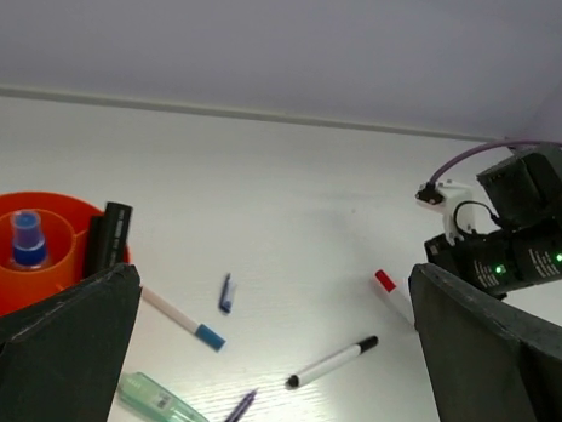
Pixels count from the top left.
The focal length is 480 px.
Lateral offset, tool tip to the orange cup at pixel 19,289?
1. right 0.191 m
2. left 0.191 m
2

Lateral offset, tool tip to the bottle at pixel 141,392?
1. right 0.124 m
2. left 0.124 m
2

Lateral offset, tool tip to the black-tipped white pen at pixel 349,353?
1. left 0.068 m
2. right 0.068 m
2

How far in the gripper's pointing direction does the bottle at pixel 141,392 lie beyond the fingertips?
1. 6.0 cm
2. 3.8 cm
1

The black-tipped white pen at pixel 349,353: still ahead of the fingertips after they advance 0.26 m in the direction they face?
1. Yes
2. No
2

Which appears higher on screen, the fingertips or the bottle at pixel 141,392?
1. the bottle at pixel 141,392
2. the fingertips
2

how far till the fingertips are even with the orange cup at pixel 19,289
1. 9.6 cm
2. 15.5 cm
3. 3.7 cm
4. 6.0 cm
1

